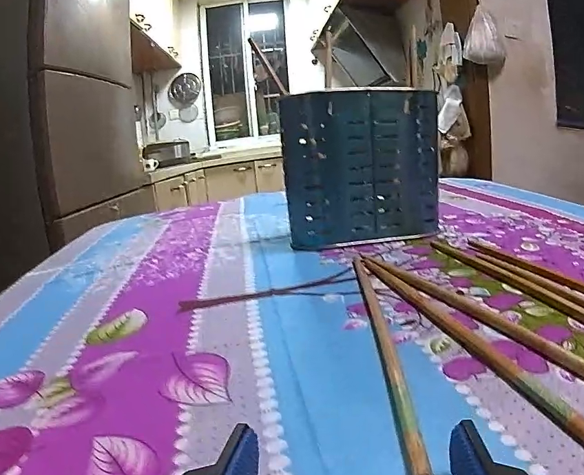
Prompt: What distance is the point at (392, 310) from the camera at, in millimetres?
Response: 239 mm

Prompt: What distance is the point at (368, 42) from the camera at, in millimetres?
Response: 2284 mm

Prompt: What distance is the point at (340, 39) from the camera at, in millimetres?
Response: 2637 mm

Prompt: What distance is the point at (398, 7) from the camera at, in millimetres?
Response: 2249 mm

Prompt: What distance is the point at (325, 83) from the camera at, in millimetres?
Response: 3507 mm

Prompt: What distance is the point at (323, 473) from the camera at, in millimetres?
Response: 120 mm

